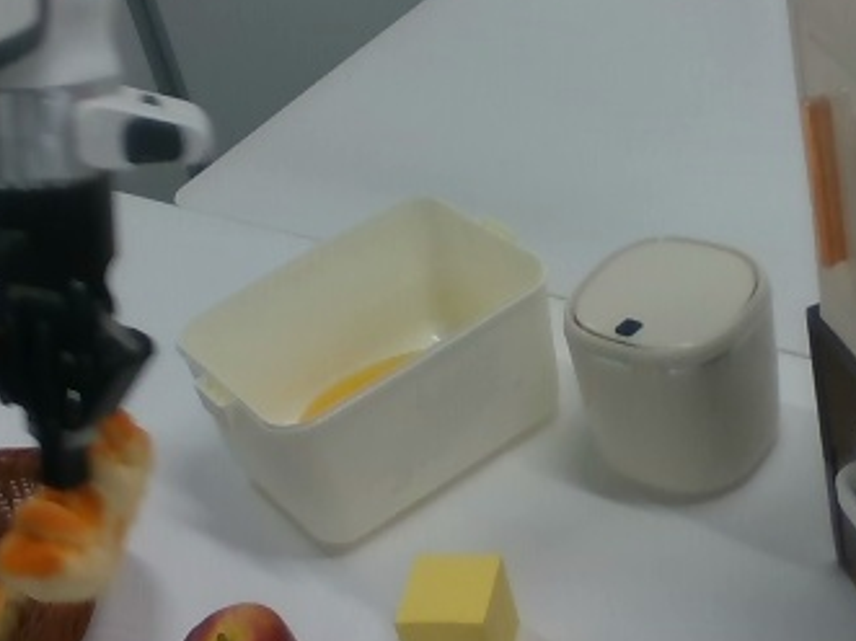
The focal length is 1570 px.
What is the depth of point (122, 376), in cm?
81.5
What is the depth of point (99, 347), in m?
0.83
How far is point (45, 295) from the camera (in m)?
0.82
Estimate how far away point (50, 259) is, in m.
0.80
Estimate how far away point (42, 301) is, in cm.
82.8
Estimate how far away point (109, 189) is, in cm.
81.9
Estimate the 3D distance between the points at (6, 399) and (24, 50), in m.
0.22
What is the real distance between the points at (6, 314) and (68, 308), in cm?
4.0
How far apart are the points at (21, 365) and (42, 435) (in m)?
0.04
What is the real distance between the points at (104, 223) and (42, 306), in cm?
5.8
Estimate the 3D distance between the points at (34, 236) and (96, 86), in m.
0.08
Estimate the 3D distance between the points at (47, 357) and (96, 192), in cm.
9.4
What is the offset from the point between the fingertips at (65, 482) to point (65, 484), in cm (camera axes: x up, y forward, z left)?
0.0, -1.2, -0.3
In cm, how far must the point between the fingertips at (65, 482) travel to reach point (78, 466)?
2.2
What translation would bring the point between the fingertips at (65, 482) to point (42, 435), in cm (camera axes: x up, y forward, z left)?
2.8, -1.6, 0.9
